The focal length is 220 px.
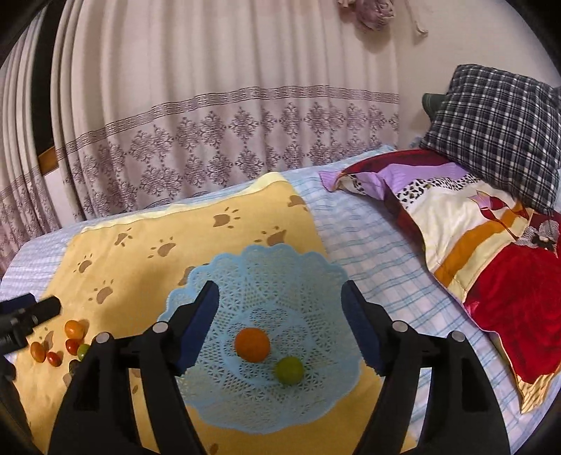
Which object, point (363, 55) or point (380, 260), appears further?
point (363, 55)

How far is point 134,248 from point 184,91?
599 millimetres

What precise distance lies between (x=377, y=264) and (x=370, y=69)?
37.93 inches

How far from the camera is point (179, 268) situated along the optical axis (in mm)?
337

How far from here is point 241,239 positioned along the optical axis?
382 millimetres

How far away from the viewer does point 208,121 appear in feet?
2.216

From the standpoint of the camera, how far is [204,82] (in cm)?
60.9

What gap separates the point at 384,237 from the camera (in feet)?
1.116

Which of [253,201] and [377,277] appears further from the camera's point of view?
[253,201]

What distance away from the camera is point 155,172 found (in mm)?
780

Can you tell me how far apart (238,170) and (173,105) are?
0.385 m

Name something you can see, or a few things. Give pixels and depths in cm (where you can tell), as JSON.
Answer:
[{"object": "orange fruit", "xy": [251, 344], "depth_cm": 18.7}, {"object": "yellow paw-print blanket", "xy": [140, 245], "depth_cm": 39.9}, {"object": "plaid pillow", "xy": [498, 133]}, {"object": "light blue lace basket", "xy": [267, 280]}, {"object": "loose fruits", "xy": [72, 331]}, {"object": "green fruit", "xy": [288, 370], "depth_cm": 16.8}]

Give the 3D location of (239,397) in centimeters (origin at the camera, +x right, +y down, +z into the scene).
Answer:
(-3.7, 16.2, 15.9)

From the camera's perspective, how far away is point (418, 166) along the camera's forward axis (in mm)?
389

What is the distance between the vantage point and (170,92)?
59.4cm

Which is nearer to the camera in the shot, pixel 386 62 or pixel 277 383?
pixel 277 383

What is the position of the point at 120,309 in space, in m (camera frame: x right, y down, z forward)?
(-0.255, 0.130, 0.263)

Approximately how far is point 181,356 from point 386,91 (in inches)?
44.80
